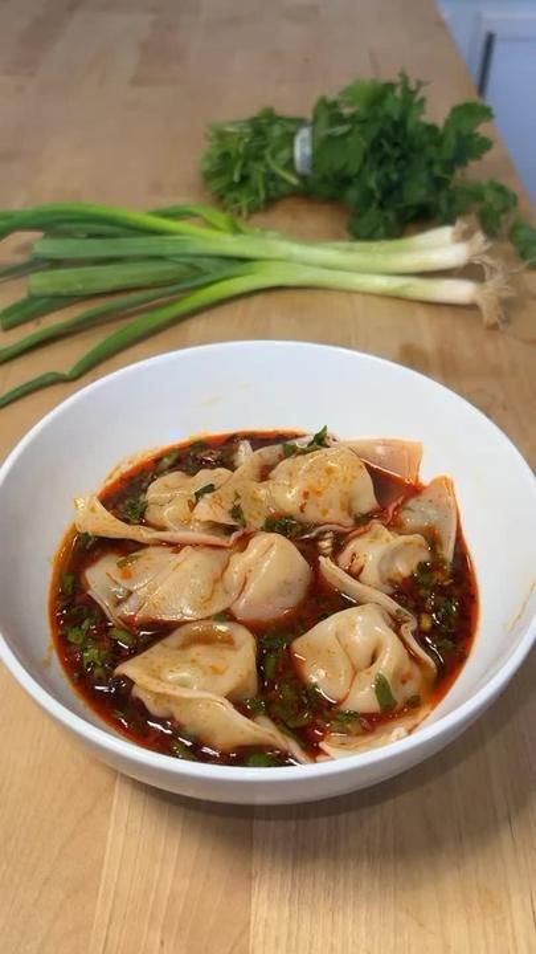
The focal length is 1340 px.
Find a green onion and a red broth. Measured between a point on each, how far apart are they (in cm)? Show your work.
Green onion: at (269, 249), depth ≈ 65.2 cm
Red broth: at (273, 643), depth ≈ 43.6 cm
Difference in the image plane ≈ 16.4 cm
Depth difference = 65.2 - 43.6 = 21.6 cm
Total distance = √(difference in the image plane² + depth difference²) = √(16.4² + 21.6²) = 27.1 cm
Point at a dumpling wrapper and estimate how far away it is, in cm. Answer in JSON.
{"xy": [201, 581], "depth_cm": 45.2}
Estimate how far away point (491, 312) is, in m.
0.615
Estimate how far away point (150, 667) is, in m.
0.419
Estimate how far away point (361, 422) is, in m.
0.511
